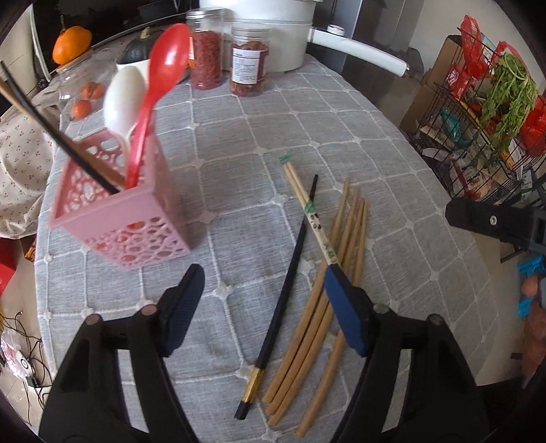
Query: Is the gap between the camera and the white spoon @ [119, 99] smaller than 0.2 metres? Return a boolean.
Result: True
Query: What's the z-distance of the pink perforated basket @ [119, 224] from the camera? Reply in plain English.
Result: The estimated depth of the pink perforated basket @ [119, 224] from the camera is 0.10 metres.
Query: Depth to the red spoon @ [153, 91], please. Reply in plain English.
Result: Relative to the camera, the red spoon @ [153, 91] sits at a depth of 0.09 metres.
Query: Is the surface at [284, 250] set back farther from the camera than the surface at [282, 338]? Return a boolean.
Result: True
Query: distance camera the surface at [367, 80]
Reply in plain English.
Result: Seen from the camera, the surface at [367, 80] lies at a depth of 0.61 metres.
